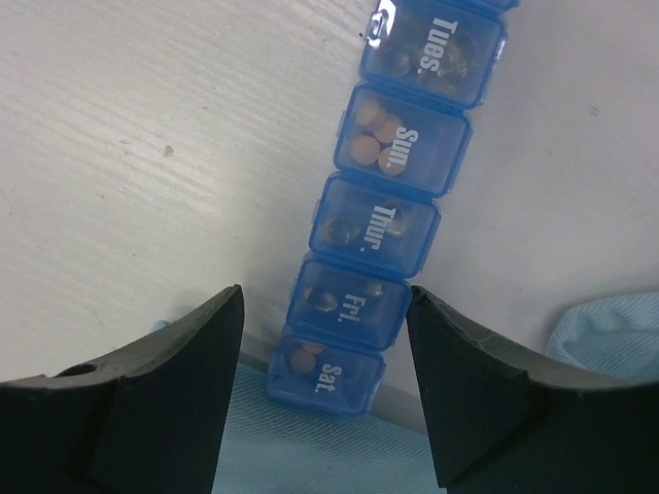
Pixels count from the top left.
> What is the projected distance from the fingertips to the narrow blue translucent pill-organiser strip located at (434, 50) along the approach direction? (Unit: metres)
Looks like 0.038 metres.
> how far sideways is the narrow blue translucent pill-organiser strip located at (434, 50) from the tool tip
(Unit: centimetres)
It comes to 3.3 centimetres right.
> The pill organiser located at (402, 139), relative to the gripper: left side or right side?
Right, that's it.
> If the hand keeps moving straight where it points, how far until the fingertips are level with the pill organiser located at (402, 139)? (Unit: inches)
Around 0.9 inches forward.
